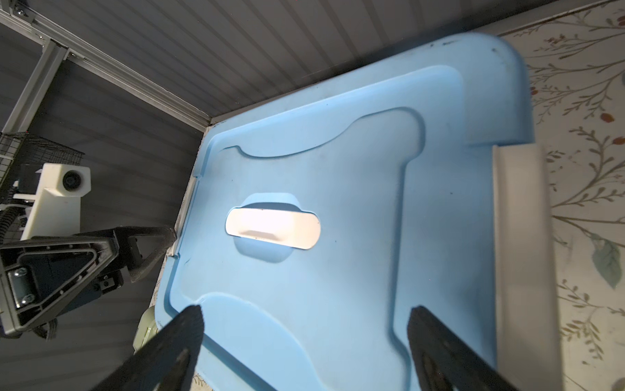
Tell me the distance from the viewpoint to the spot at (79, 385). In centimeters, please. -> The spot at (79, 385) sits about 60.3cm away.
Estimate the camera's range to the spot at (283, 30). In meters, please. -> The spot at (283, 30) sits about 0.404m away.
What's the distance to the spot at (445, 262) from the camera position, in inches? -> That's 4.5in.
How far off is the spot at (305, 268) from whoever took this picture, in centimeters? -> Depth: 15.8cm.
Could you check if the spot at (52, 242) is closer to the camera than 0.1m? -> no
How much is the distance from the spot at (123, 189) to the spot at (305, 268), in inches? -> Approximately 28.8in.
